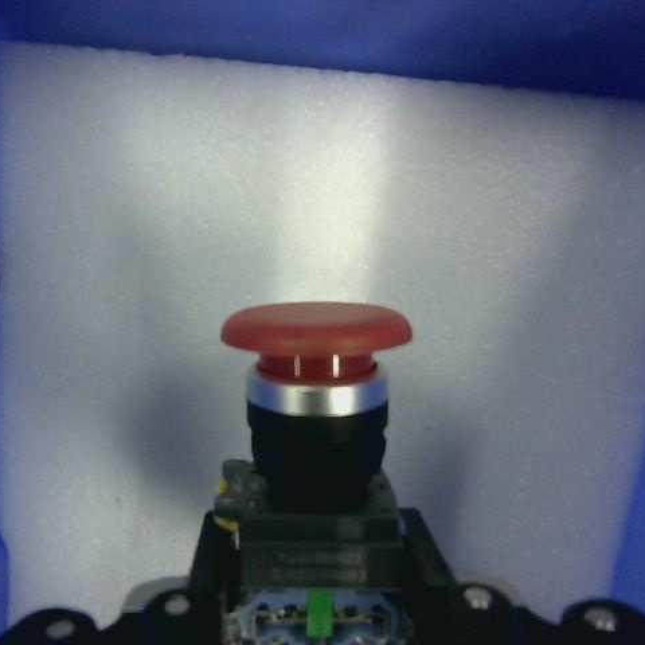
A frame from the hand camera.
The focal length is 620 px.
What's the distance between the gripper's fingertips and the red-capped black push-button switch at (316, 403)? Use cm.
5.1 cm
